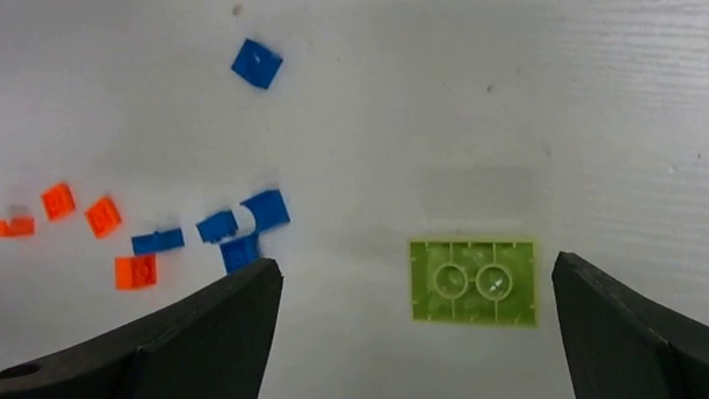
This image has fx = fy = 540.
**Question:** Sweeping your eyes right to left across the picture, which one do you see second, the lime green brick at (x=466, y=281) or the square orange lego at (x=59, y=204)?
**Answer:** the square orange lego

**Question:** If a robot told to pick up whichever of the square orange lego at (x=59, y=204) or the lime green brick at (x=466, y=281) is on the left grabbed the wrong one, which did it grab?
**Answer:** the lime green brick

